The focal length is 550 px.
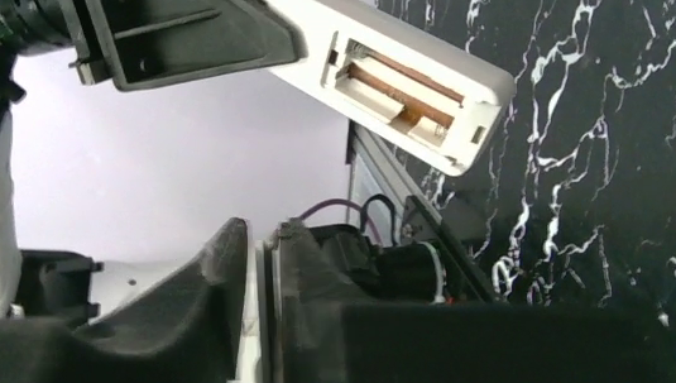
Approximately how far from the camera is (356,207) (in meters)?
0.831

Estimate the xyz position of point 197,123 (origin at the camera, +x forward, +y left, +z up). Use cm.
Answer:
(74.9, 19.7, 9.6)

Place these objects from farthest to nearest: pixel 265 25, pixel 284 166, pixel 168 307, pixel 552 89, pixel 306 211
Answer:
pixel 306 211 → pixel 284 166 → pixel 552 89 → pixel 265 25 → pixel 168 307

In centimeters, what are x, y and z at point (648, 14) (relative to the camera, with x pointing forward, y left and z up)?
(30.4, -16.7, 9.6)

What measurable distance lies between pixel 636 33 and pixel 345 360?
0.339 m

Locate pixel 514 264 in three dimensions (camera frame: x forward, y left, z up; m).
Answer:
(0.446, -0.137, -0.057)

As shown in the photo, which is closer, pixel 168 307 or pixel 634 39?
pixel 168 307

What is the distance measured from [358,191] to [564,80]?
1.582 feet

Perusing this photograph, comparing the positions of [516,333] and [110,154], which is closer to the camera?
[516,333]

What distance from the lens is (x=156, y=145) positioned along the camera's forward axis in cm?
75.1

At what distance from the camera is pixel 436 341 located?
0.034 m

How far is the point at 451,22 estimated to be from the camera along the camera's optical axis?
1.678ft

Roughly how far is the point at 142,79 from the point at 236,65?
4.7 centimetres

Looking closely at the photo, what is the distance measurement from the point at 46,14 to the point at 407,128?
0.185 metres

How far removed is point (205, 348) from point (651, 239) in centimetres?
31.4

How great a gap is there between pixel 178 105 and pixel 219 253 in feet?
2.167

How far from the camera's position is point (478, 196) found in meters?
0.494

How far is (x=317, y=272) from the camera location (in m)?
0.101

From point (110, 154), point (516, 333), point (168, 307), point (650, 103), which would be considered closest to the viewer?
point (516, 333)

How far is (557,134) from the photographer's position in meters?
0.384

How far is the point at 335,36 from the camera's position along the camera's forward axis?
0.188 m

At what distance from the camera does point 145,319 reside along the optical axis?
7.5 centimetres

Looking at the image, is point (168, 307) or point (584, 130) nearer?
point (168, 307)
